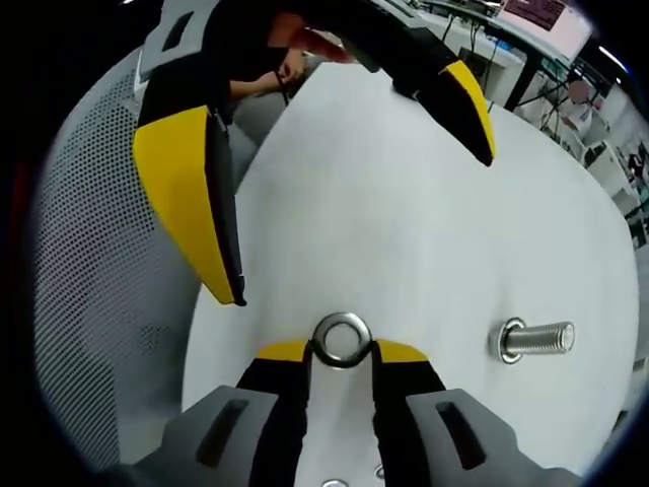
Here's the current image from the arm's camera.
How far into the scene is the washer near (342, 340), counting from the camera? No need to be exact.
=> 0.12 meters
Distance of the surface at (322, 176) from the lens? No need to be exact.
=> 0.17 meters
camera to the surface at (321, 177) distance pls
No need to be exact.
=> 0.17 meters
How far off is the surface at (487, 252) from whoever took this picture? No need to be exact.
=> 0.14 meters
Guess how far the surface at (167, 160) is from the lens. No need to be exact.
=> 0.04 meters
